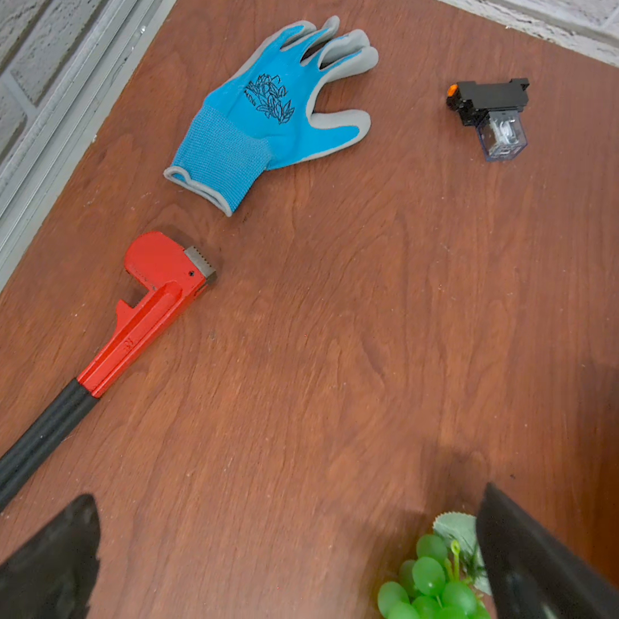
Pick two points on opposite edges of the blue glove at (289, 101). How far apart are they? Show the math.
True span ≈ 22.2 cm
Edges: (164, 175), (376, 51)
Span in pixels = √((376 - 164)² + (175 - 51)²) = 246 px
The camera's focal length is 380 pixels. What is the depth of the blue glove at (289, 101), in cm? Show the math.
Distance = focal length · true span / span in pixels = 380 · 22.2 / 246 = 34.3 cm
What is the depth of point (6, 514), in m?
0.246
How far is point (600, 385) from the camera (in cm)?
30.5
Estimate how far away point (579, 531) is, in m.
0.270
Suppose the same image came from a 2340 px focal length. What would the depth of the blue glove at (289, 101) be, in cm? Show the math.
Distance = focal length · true span / span in pixels = 2340 · 22.2 / 246 = 211.2 cm
